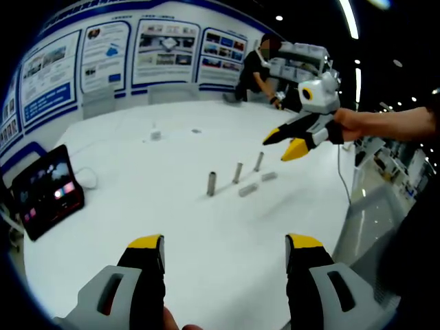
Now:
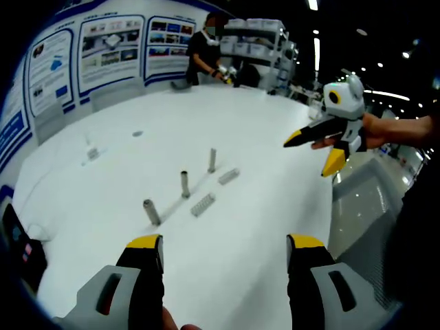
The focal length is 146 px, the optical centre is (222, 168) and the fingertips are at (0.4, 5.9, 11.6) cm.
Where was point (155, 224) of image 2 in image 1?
[209, 194]
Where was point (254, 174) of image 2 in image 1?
[289, 180]
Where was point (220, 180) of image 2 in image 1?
[262, 177]
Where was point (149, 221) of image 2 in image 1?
[205, 191]
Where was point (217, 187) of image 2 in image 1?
[260, 181]
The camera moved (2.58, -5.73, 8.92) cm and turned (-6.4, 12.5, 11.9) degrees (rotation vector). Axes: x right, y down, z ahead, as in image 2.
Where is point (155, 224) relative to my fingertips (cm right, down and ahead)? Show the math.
Match in image 1: (209, 194)
Lens distortion: too large to triangulate
Depth ≈ 20.6 cm
Right of the camera ≈ -10.8 cm
Down from the camera ≈ 9.1 cm
From the fingertips = (right, down, depth) − fingertips = (-10.8, 9.1, 20.6) − (0.4, 5.9, 11.6) = (-11.2, 3.2, 9.0) cm
Is that point where the fingertips would close? no
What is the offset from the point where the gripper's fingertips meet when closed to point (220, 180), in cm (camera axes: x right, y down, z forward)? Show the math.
Match in image 1: (262, 177)
Lens distortion: small
Without the rotation = (262, 177) rotated by (6.4, -12.5, -11.9) degrees = (229, 156)
Parallax in y = 156 − 180 = -24 px
Pixels from centre = 156 − 168 = -12 px
Depth = (focal length × move down − pixels from centre × move ahead) / parallax = (146 × (-5.73) − (-12) × 8.92) / (-24) = (-836.58 − (-107.04)) / (-24) = -729.54 / (-24) = 30.4 cm
Right of the camera = (x − centre x) × depth / focal length = (220 − 222) × 30.4 / 146 = -0.4 cm
Down from the camera = (y − centre y) × depth / focal length = (180 − 168) × 30.4 / 146 = 2.5 cm
From the fingertips = (right, down, depth) − fingertips = (-0.4, 2.5, 30.4) − (0.4, 5.9, 11.6) = (-0.8, -3.4, 18.8) cm
Is that point where the fingertips would close? no
